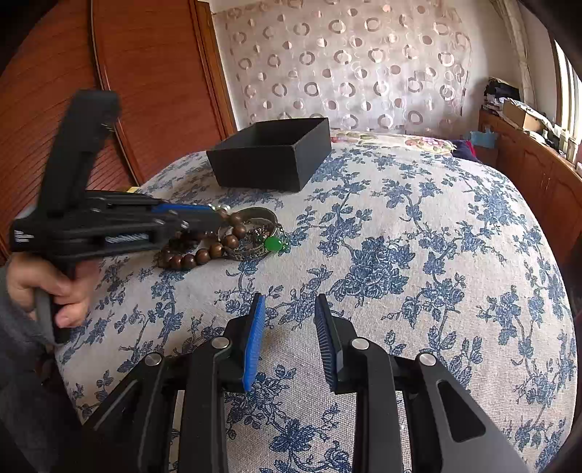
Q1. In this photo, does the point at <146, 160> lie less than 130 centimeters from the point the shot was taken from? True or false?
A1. true

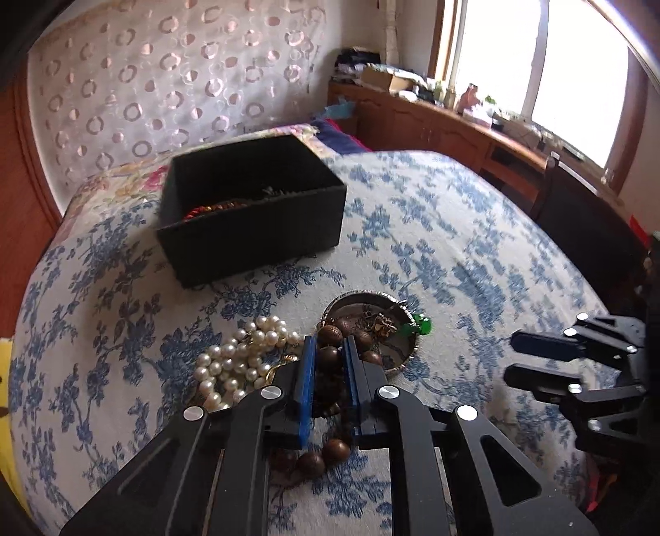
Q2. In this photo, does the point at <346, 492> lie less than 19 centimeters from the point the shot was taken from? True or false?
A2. true

